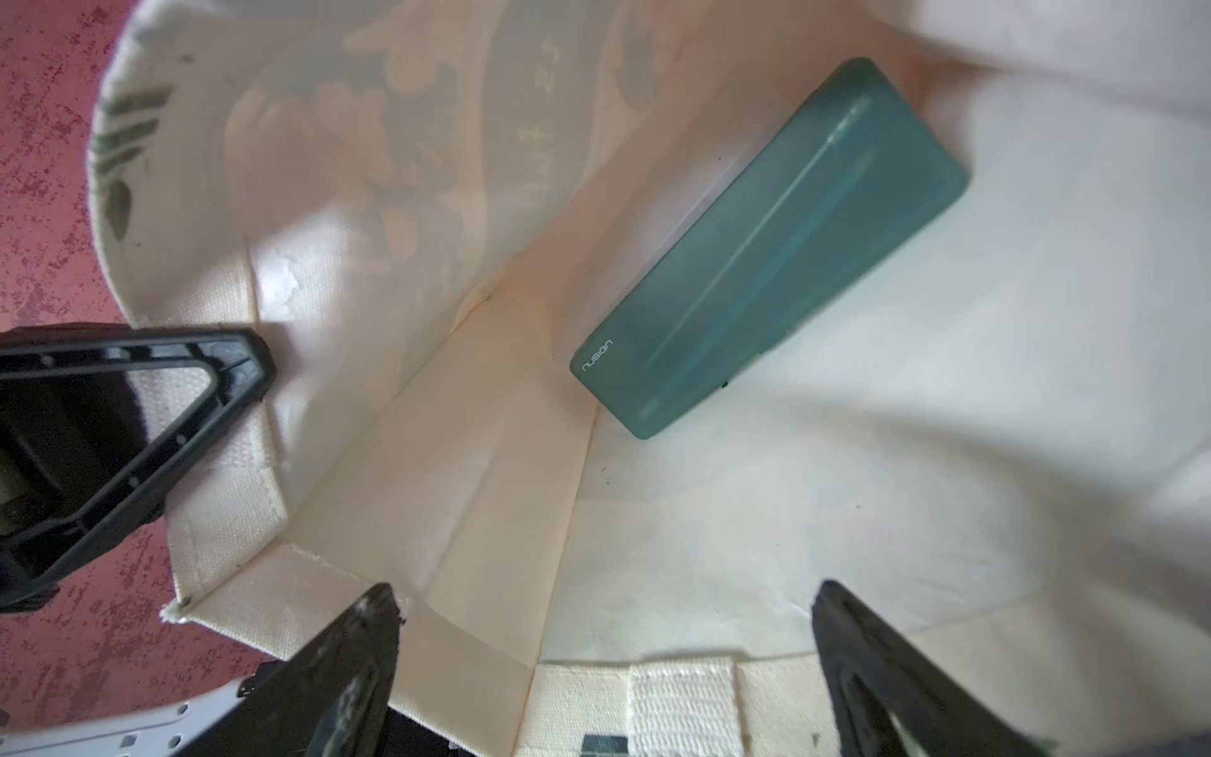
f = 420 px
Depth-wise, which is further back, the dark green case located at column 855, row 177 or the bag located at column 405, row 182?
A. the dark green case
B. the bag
A
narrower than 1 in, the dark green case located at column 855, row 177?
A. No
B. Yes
A
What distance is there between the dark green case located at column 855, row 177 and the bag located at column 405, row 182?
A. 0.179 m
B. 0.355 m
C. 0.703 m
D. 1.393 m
A
